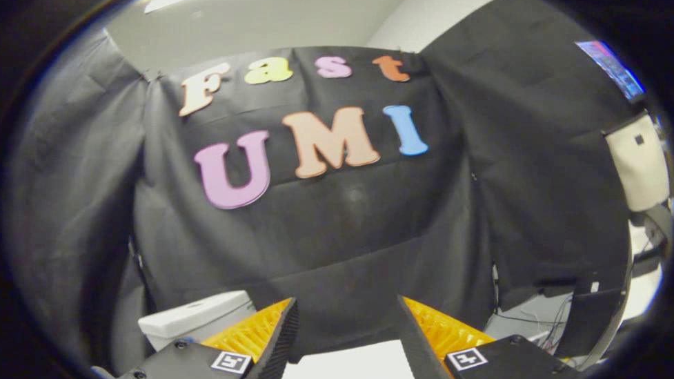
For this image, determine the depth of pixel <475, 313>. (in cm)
81.0 cm

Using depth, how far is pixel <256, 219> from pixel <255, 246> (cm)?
10.9 cm

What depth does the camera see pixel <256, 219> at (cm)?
76.0 cm

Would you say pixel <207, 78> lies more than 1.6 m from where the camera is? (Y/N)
N

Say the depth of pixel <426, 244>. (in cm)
87.4 cm

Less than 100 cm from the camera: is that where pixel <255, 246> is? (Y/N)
Y

